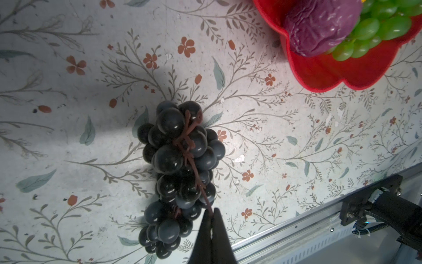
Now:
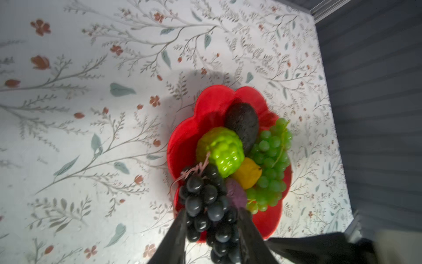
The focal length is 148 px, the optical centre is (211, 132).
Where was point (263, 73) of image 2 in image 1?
out of view
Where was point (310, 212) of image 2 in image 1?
[394, 118]
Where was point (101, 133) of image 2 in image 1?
out of view
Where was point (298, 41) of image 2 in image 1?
out of view
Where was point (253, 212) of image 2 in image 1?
[344, 55]
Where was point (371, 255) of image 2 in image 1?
out of view
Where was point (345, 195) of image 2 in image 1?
out of view
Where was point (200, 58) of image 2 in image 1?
out of view
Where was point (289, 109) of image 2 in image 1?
out of view
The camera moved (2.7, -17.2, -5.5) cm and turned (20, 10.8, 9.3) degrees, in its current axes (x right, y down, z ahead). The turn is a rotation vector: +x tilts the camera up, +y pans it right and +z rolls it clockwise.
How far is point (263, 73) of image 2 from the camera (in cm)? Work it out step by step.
Same point in image 1: out of view, so can't triangulate
Depth: about 36.5 cm
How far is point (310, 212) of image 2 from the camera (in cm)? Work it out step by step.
Same point in image 1: (394, 118)
Lens distortion: small, but non-square pixels can throw off triangulation
Depth: about 41.1 cm
